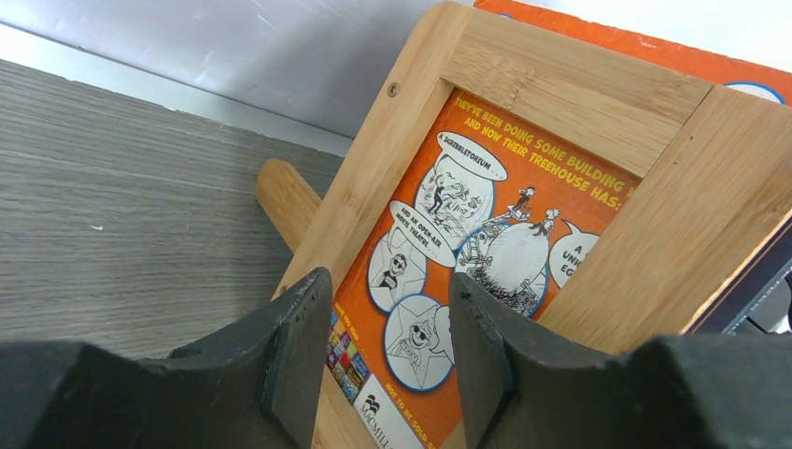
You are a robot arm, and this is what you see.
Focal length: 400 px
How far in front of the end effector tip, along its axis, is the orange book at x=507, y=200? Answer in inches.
0.8 inches ahead.

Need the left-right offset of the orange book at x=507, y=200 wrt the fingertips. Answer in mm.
Around 44 millimetres right.

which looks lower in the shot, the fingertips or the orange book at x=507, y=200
In the shot, the fingertips appear lower than the orange book at x=507, y=200.

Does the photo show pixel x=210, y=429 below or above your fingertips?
Pixel x=210, y=429 appears below the fingertips in the photo.

